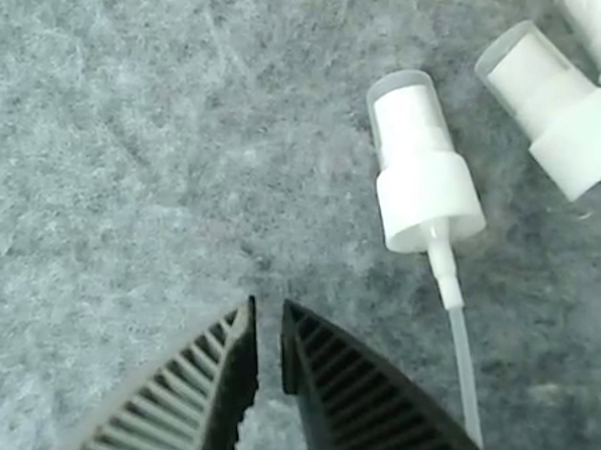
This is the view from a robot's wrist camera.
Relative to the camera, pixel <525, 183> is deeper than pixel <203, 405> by 0.039 meters.
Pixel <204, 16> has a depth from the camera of 0.160 meters.
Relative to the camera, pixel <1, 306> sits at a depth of 0.152 meters.
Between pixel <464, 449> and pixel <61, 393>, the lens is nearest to pixel <464, 449>.
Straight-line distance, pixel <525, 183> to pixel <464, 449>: 0.072 meters.
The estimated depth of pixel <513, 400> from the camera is 0.128 meters.
